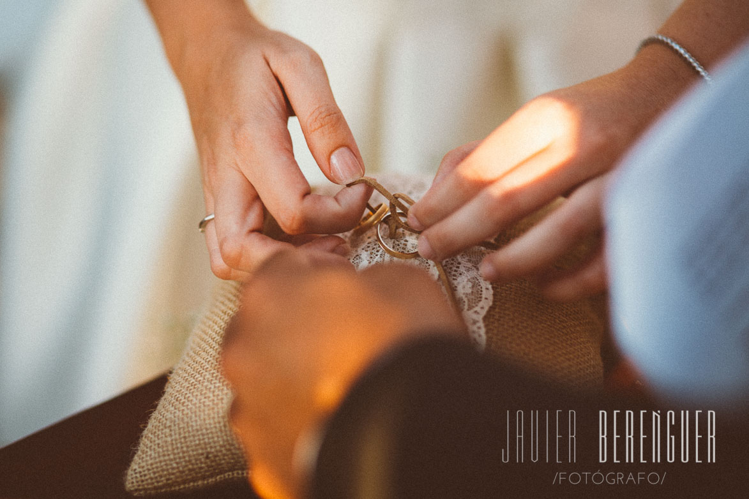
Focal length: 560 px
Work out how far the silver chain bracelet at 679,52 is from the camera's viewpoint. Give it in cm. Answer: ~31.0 cm
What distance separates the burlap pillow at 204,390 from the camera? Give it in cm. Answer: ~25.4 cm
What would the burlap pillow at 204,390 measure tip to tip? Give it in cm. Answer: ~21.1 cm
